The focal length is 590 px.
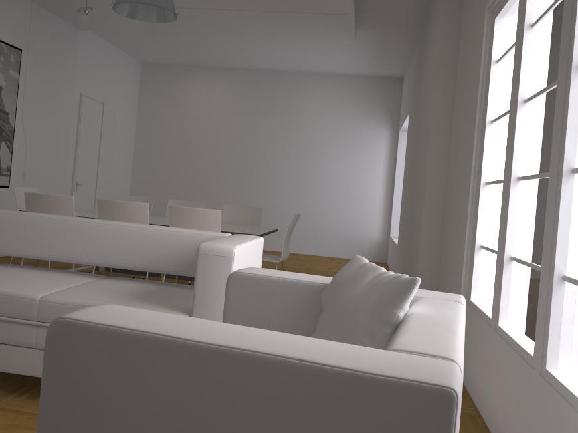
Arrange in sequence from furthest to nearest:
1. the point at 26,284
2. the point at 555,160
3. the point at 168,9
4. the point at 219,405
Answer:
1. the point at 168,9
2. the point at 26,284
3. the point at 555,160
4. the point at 219,405

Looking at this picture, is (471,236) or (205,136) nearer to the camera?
(471,236)

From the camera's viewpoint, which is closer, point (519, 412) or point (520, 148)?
point (519, 412)

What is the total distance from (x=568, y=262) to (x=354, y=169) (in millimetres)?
9053

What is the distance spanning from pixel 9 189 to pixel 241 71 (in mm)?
5450

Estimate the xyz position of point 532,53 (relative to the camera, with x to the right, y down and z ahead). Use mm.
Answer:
(1250, -842, 3059)

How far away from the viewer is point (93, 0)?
23.8 ft

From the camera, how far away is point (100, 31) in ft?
31.1

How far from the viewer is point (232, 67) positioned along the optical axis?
11.4 metres

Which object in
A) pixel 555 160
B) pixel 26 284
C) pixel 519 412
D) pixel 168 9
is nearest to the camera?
pixel 555 160

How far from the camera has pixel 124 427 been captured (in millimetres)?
1102

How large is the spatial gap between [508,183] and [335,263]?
7.23 meters

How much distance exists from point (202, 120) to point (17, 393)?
29.9 ft

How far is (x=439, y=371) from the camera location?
100 centimetres

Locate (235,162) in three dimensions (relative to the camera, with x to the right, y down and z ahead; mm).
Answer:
(-1044, -1057, 11569)

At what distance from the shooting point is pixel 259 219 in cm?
704

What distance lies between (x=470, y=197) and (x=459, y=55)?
6.07 ft

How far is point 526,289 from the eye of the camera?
2841mm

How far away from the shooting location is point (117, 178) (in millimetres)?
11166

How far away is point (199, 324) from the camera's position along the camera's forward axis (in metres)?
1.17

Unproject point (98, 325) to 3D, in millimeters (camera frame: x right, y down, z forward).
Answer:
(-363, 206, 1125)

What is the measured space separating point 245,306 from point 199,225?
3.17 meters

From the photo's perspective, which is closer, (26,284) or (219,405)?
(219,405)
